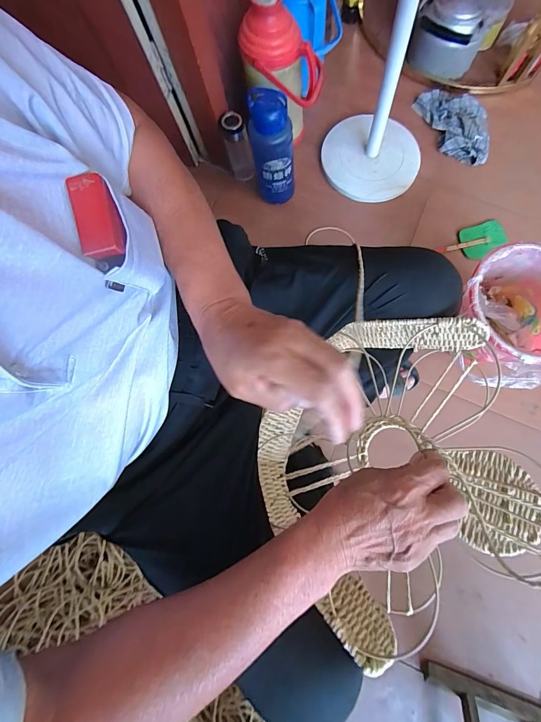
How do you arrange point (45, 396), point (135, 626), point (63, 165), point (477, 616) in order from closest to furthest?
1. point (63, 165)
2. point (45, 396)
3. point (135, 626)
4. point (477, 616)

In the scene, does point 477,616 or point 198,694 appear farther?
point 477,616

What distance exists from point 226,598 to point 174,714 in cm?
7.0

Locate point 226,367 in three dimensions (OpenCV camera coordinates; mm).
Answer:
(-35, 1, 283)

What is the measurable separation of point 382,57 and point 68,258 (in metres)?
1.240

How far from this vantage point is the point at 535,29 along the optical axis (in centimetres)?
70.0

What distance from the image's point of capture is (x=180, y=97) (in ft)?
2.389

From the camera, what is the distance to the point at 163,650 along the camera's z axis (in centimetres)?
29.1

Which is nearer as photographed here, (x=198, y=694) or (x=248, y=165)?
(x=198, y=694)

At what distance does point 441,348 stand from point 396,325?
0.104 meters

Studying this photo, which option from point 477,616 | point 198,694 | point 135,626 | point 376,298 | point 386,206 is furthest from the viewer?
point 386,206

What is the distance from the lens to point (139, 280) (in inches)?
10.99

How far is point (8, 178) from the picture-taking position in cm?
19.2

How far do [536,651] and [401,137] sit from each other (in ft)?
4.299

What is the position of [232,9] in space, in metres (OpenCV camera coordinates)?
(-0.094, -0.881, 0.703)

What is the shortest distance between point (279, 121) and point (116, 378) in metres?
0.651

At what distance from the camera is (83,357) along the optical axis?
273 millimetres

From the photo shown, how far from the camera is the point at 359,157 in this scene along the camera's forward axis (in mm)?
861

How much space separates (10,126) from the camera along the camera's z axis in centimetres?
18.4

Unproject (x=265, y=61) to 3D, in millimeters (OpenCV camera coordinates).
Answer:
(-12, -697, 660)

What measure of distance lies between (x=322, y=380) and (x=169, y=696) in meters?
0.256

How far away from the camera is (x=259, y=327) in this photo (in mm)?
271

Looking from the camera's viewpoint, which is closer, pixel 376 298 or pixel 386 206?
pixel 376 298
